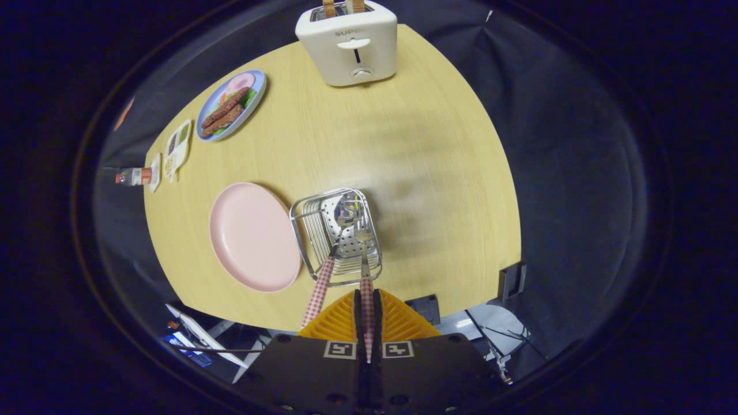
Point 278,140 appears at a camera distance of 10 inches.
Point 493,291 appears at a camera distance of 11 inches.
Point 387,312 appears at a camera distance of 4 inches.
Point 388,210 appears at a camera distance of 11 inches.
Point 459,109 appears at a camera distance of 10 inches.
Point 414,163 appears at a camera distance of 10 inches.
